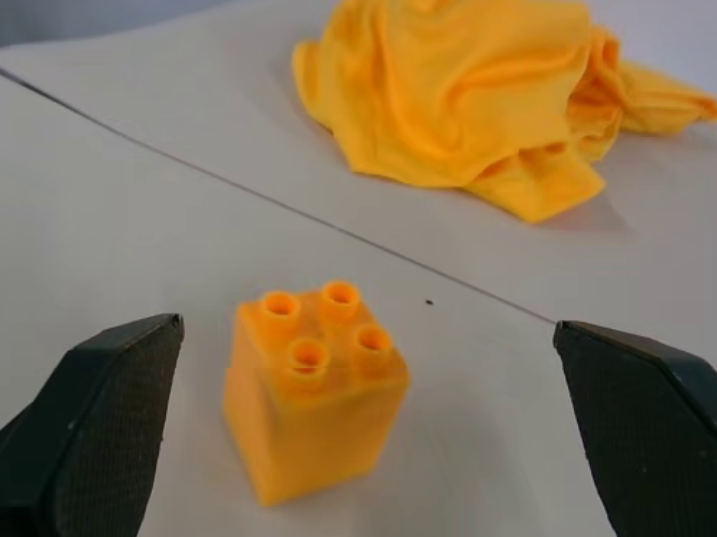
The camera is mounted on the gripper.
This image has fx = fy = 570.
Which of these two is further from the camera: point x=323, y=48, the small orange-yellow studded plastic brick near x=312, y=390? Tell me briefly. Looks like point x=323, y=48.
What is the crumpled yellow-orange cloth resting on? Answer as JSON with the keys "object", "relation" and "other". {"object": "crumpled yellow-orange cloth", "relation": "on", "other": "pale flat surface"}
Quick one: point x=388, y=107 or point x=573, y=325, which is farther out from the camera? Answer in a sentence. Point x=388, y=107 is the farther one.
nearer the camera? point x=266, y=378 or point x=39, y=400
Answer in a sentence. The closer one is point x=39, y=400.
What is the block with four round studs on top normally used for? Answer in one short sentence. It is normally joined with other blocks to build things.
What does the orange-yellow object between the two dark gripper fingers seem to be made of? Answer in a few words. Molded plastic
